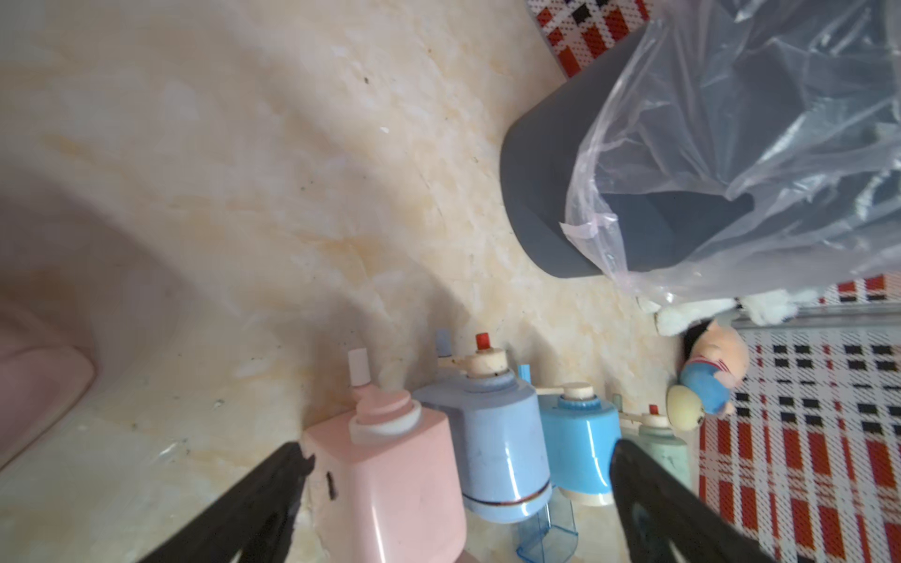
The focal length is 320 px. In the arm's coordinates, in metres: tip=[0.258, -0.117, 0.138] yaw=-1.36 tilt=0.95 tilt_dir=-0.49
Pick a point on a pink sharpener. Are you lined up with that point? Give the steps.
Pink sharpener: at (386, 499)
Where the gripper would land if lowered straight down: (349, 418)
Offset right in the image ~ 0.006 m
Offset up in the image ~ -0.026 m
Image right, in the arm's axes = (cos(yaw), sin(yaw)) = (cos(-1.36), sin(-1.36)) = (0.209, -0.978)
Image up, in the arm's axes = (-sin(yaw), cos(yaw)) = (0.978, 0.209)
Move = offset right * image right + offset up * image up = 0.006 * (0.209, -0.978) + (-0.026) * (0.978, 0.209) = (-0.024, -0.011) m
Target = tip + move = (0.258, -0.117) + (-0.024, -0.011) = (0.234, -0.128) m
Distance to move = sqrt((-0.024)**2 + (-0.011)**2) = 0.026 m
Lined up (within 0.02 m)? 0.026 >= 0.02, so no
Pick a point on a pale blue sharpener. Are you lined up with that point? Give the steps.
Pale blue sharpener: at (489, 403)
Where the gripper would land if lowered straight down: (349, 418)
Offset right in the image ~ 0.070 m
Offset up in the image ~ 0.001 m
Image right, in the arm's axes = (cos(yaw), sin(yaw)) = (cos(-1.36), sin(-1.36)) = (0.209, -0.978)
Image up, in the arm's axes = (-sin(yaw), cos(yaw)) = (0.978, 0.209)
Move = offset right * image right + offset up * image up = 0.070 * (0.209, -0.978) + 0.001 * (0.978, 0.209) = (0.016, -0.068) m
Target = tip + move = (0.258, -0.117) + (0.016, -0.068) = (0.274, -0.185) m
Distance to move = sqrt(0.016**2 + (-0.068)**2) = 0.070 m
Lined up (within 0.02 m)? 0.070 >= 0.02, so no
